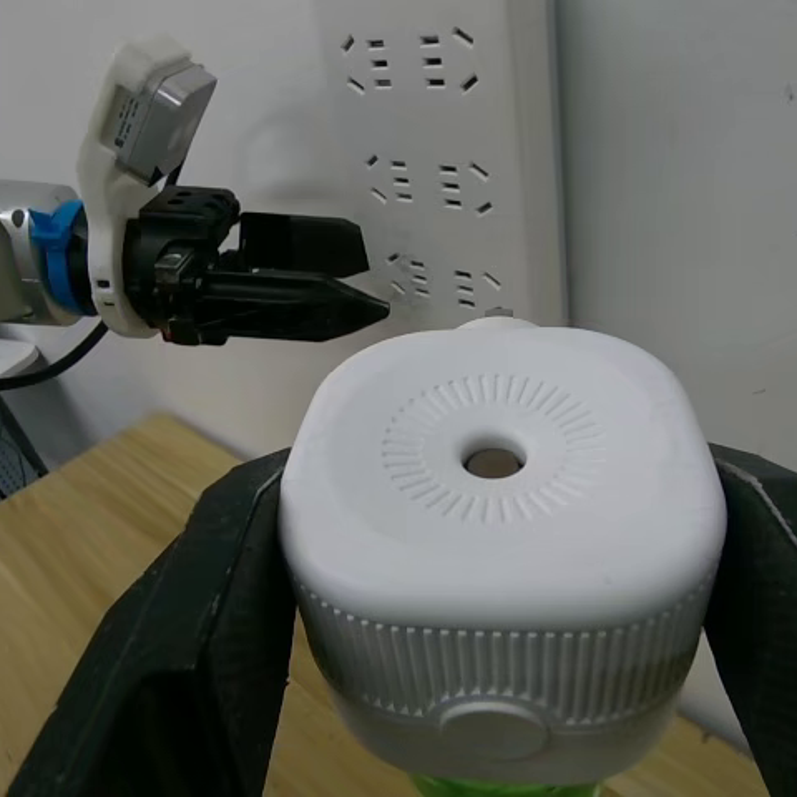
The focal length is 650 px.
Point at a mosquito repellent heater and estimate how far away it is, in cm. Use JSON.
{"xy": [505, 505], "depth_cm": 7.7}
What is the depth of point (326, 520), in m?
0.074
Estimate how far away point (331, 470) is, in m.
0.080
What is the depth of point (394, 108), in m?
0.233
